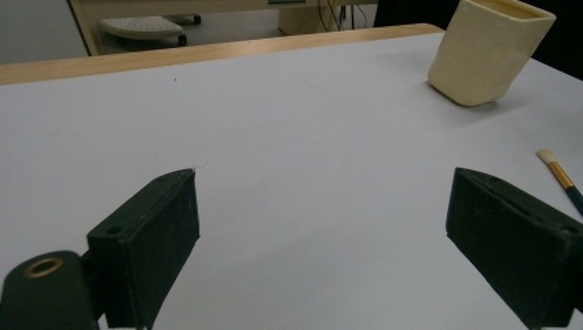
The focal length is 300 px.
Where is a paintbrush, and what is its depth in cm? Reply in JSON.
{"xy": [545, 154], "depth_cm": 31.4}
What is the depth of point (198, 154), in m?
0.27
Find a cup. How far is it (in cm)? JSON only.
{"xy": [497, 30], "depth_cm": 31.3}
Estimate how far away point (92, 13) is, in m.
1.14
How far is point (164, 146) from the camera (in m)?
0.27
